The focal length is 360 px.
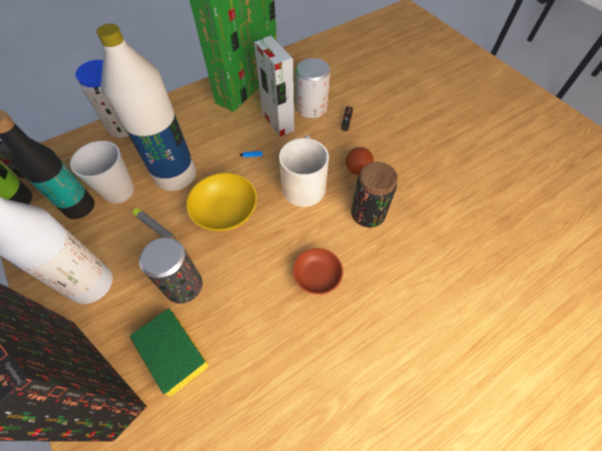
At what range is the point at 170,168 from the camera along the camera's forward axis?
2.259 feet

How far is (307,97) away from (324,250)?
14.02 inches

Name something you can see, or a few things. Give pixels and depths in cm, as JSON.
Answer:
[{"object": "jar", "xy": [373, 194], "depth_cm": 60.5}, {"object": "box", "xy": [276, 85], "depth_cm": 70.0}, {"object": "ball", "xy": [358, 159], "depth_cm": 71.9}, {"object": "bottle", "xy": [145, 111], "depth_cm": 57.1}]

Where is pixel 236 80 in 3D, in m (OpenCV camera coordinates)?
(-0.143, -0.323, 0.811)

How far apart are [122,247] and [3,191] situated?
0.24 metres

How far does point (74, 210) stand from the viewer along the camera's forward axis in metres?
0.69

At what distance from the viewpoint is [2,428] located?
1.034 ft

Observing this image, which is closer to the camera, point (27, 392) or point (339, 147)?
point (27, 392)

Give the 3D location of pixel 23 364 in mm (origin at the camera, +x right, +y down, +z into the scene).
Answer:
(-243, 122, 320)

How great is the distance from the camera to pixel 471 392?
550mm

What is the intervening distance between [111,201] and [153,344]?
0.32m

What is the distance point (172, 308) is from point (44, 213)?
23.9 centimetres

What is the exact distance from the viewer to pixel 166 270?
0.52m

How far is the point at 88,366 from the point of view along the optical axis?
467 mm

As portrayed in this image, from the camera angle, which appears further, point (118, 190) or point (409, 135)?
point (409, 135)

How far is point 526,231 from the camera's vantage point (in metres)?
0.69

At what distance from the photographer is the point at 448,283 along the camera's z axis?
640mm

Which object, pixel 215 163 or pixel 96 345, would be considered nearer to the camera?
pixel 96 345
